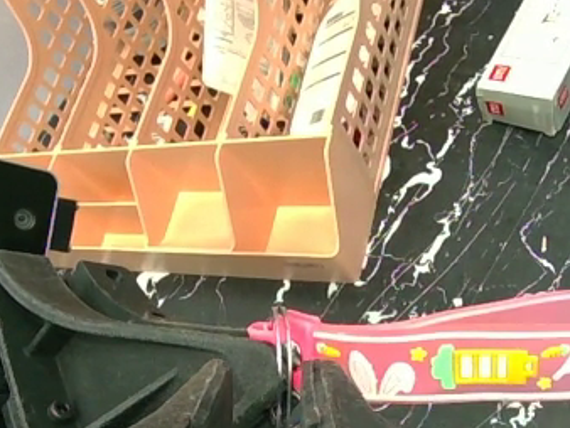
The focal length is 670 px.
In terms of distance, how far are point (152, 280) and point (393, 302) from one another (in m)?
0.212

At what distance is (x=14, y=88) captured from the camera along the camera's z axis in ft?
2.363

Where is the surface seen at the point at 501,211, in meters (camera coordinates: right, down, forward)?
(0.144, -0.001, 0.441)

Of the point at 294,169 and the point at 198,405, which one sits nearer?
the point at 198,405

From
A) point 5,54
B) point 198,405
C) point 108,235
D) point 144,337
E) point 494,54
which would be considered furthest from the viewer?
point 5,54

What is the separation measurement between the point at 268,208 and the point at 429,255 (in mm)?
130

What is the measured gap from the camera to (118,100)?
0.602m

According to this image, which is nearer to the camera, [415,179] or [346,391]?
[346,391]

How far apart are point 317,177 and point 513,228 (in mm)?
136

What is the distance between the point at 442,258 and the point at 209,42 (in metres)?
0.249

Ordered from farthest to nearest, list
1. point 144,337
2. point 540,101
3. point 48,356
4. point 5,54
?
point 5,54 > point 540,101 > point 48,356 > point 144,337

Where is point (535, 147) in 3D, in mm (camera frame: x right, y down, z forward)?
(170, -45, 454)

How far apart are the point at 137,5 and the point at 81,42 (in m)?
0.072

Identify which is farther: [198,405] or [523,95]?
[523,95]

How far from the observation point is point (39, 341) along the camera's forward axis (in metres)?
0.203

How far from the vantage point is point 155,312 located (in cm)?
23.2

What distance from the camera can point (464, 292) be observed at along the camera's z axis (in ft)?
1.388

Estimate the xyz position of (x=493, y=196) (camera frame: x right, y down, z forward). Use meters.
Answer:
(0.141, -0.011, 0.449)

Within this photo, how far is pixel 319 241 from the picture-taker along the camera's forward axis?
48.9cm

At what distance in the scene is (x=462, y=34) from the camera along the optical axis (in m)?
0.532

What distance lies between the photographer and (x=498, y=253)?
0.427 m

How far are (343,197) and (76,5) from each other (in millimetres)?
374

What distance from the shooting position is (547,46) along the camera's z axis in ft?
1.471
